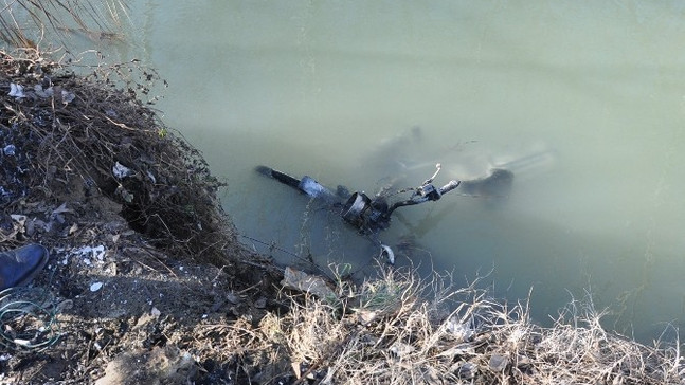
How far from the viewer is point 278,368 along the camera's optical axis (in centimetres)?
260

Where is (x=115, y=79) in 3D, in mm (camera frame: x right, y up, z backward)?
(-1941, 966, -5043)

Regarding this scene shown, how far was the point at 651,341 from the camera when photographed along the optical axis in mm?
4039

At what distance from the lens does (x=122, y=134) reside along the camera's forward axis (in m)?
3.07

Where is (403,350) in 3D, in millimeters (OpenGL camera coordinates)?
(282, -727, -2705)

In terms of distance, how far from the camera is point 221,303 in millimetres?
2812

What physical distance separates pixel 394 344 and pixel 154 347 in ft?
3.50

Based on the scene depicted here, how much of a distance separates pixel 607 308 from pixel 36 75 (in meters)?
3.75

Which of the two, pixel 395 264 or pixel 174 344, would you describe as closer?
pixel 174 344

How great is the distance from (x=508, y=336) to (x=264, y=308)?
1.23m

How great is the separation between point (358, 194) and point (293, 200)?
0.59m

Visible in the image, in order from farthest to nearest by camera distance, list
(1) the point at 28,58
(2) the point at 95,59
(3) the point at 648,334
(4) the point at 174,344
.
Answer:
(2) the point at 95,59
(3) the point at 648,334
(1) the point at 28,58
(4) the point at 174,344

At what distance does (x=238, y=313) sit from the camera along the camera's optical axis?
280 cm

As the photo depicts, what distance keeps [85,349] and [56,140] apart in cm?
106

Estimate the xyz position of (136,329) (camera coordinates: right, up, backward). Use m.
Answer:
(-0.89, -0.59, -2.55)

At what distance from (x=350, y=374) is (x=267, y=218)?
80.9 inches

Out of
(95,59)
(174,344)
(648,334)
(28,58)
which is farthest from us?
(95,59)

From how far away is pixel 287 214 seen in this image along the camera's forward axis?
4531 millimetres

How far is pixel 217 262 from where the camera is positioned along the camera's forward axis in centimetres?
334

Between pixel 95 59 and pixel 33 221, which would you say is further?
pixel 95 59

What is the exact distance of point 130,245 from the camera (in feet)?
9.27

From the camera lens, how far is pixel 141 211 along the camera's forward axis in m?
3.18
